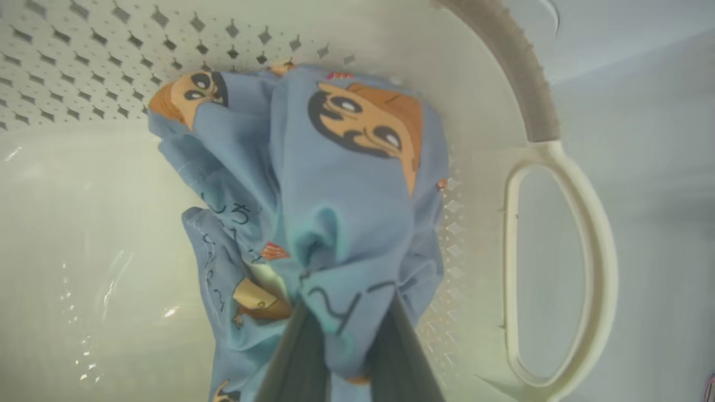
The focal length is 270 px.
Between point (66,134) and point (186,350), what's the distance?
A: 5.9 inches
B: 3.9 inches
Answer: A
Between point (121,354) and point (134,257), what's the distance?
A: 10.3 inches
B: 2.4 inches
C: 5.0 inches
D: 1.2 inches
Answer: B
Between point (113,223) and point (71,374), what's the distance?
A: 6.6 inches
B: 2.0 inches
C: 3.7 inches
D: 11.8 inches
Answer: C
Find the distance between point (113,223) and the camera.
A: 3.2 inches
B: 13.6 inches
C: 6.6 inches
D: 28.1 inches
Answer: C
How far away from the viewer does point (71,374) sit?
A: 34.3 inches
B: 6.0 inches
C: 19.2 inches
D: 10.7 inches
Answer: B
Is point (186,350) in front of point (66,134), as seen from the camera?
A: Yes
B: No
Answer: B
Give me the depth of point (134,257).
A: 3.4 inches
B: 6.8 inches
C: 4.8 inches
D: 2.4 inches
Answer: B
